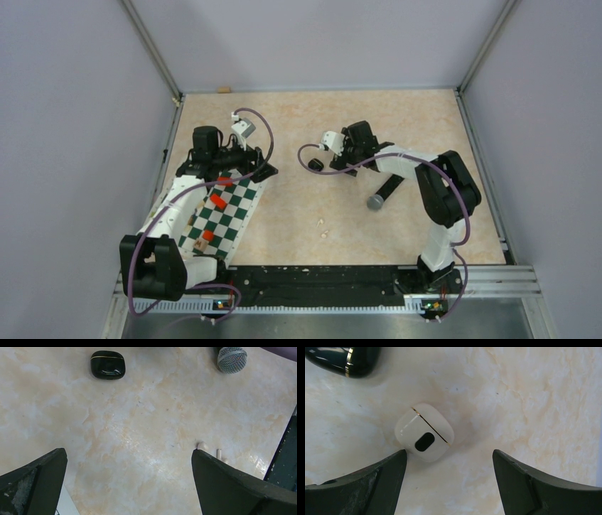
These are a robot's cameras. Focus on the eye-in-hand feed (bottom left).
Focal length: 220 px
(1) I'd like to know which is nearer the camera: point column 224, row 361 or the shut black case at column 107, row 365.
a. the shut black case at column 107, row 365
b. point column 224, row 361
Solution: a.
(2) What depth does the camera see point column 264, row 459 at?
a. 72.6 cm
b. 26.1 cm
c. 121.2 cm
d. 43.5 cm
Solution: d.
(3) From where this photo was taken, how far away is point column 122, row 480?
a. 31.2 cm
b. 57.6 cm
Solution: a.
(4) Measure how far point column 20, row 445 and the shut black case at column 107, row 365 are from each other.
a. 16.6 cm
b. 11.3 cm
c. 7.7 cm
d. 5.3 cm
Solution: a.
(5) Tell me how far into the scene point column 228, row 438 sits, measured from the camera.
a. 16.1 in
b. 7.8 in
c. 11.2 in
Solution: a.
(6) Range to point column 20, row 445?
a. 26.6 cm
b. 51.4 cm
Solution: a.
